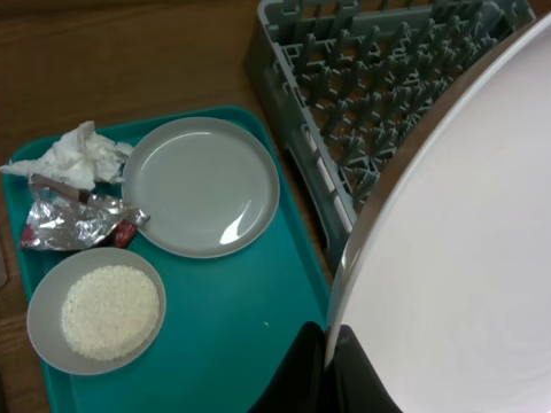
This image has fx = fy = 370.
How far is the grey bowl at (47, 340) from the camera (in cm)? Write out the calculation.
Actual size ≈ 12.2 cm
Edge pixels: (95, 249), (95, 374)
Apparent size = 374 − 249 = 125 px
Depth = focal length × actual size / apparent size = 370 × 12.2 / 125 = 36.1 cm
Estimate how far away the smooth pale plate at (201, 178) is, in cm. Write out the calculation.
Actual size ≈ 18.5 cm
Edge pixels: (169, 123), (234, 251)
Apparent size = √((234 − 169)² + (251 − 123)²) = 144 px
Depth = focal length × actual size / apparent size = 370 × 18.5 / 144 = 47.5 cm
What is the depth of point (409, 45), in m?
0.645
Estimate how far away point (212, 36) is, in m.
0.561
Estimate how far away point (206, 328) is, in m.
0.426
